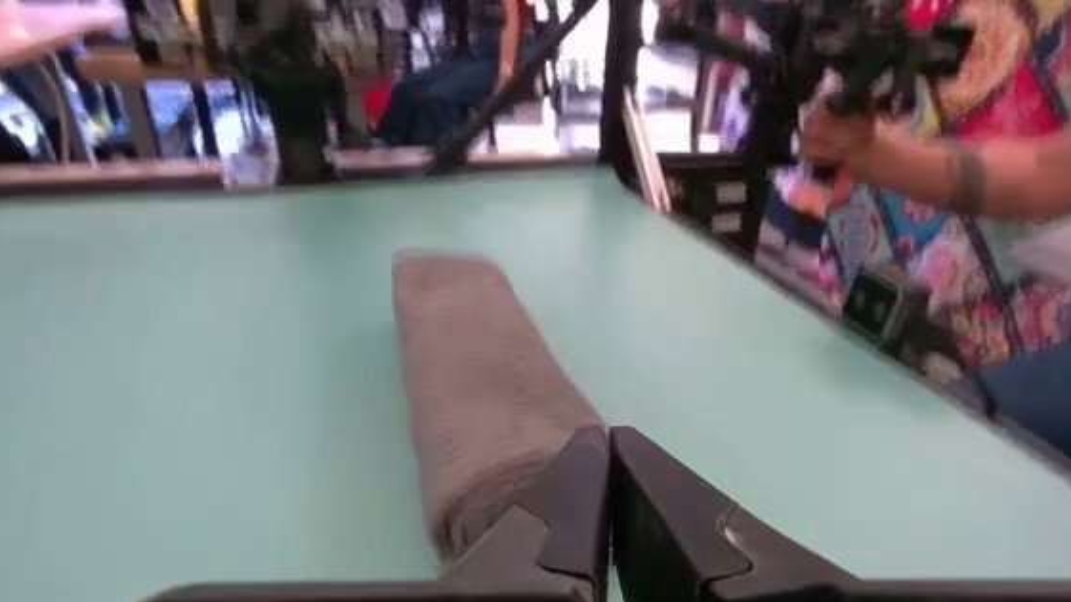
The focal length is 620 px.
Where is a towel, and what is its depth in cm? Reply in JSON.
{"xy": [499, 408], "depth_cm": 28.4}
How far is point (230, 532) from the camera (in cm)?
27.7
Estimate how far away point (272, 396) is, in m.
0.365
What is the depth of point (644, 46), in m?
0.761
